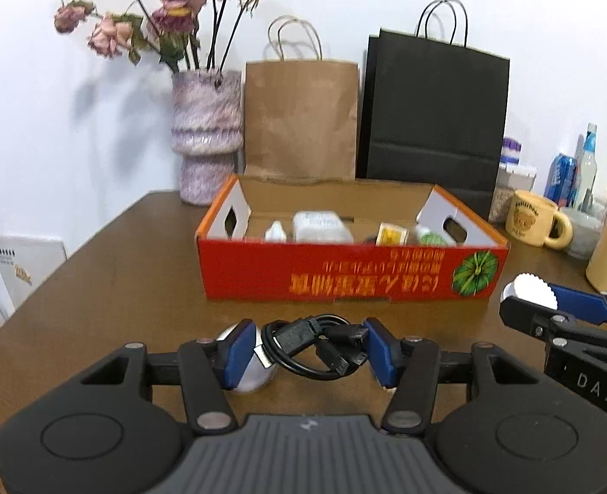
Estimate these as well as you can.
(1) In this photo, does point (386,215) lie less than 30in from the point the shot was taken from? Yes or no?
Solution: yes
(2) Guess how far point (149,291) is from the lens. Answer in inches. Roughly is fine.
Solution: 13in
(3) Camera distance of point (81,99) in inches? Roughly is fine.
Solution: 23in
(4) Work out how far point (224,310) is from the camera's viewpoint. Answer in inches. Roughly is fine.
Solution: 12in
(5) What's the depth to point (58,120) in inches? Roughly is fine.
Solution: 23in
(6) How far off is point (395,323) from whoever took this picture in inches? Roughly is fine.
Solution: 12in
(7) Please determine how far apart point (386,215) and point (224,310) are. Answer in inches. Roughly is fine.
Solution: 13in
